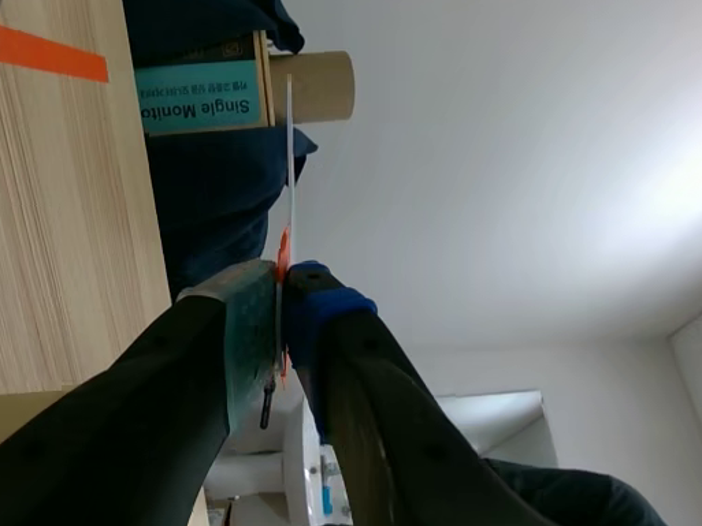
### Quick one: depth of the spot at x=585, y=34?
Depth: 1.04 m.

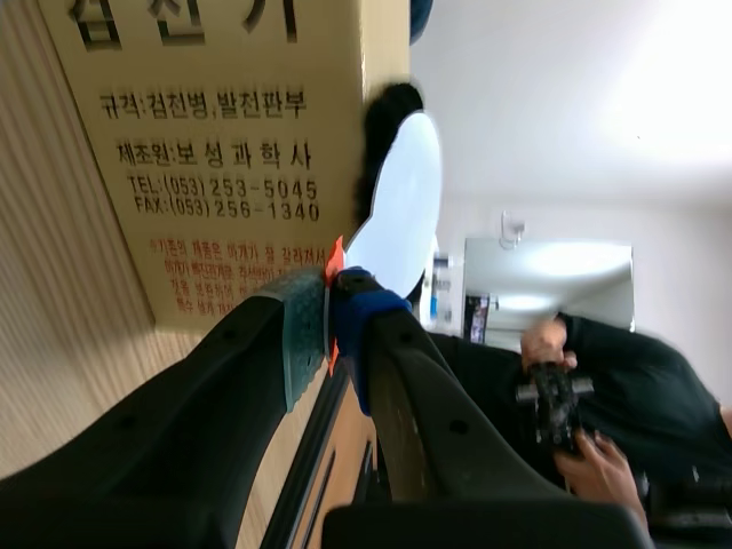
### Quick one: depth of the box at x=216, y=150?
Depth: 0.15 m.

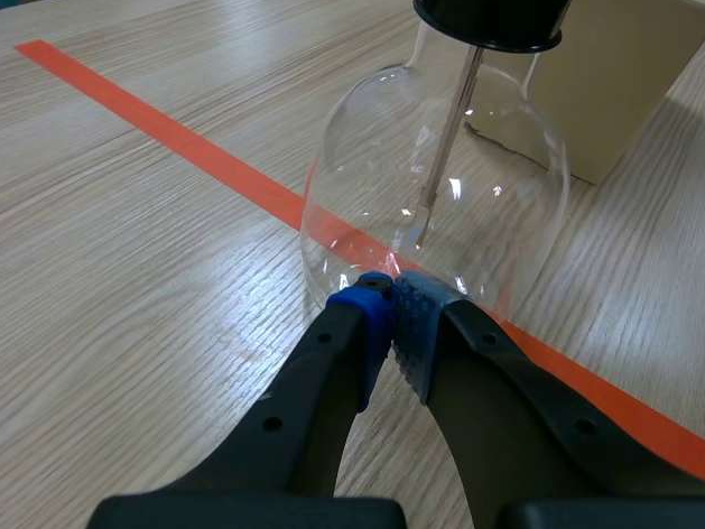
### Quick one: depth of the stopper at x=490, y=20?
Depth: 0.10 m.

